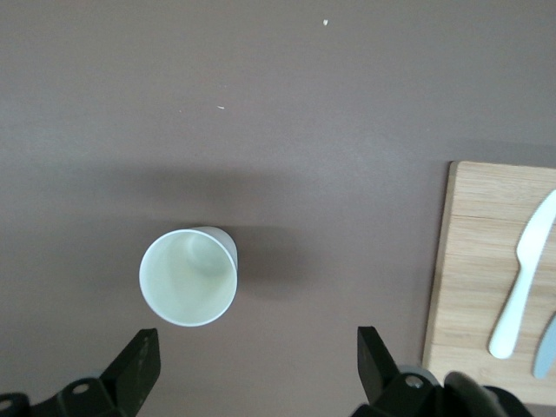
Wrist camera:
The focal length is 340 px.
Question: What lateral offset separates the cup from the gripper's fingertips? Reply in plain English.
Answer: Taken left-right from the claw, the cup is located 8 cm to the left.

Question: What is the depth value of the cup? Reply in plain English.
Answer: From the look of it, the cup is 32 cm from the camera.

